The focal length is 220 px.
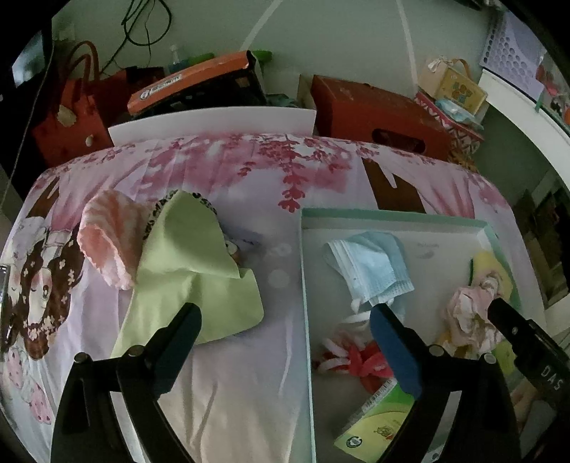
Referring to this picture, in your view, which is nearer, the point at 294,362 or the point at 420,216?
the point at 294,362

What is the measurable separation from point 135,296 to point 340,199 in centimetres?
23.7

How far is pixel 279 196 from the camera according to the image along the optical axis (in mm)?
240

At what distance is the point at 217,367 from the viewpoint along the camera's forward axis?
0.141m

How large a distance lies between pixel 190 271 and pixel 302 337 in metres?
0.099

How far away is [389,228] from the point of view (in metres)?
0.218

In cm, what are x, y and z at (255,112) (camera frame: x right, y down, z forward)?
(-4.5, -21.5, 30.6)

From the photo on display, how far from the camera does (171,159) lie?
0.876ft

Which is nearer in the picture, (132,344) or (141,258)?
(132,344)

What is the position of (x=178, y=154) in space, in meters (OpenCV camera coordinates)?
(-0.155, -0.133, 0.274)

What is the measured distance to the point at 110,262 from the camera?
138mm

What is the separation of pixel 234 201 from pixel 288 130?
18.9 cm

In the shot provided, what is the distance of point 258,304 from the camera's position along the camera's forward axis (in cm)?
15.7

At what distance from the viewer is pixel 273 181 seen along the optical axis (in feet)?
0.832

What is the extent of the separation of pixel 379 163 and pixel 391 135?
153mm

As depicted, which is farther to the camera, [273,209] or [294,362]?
[273,209]

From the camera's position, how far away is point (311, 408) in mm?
109

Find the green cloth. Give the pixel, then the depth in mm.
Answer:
[194, 271], 143 mm
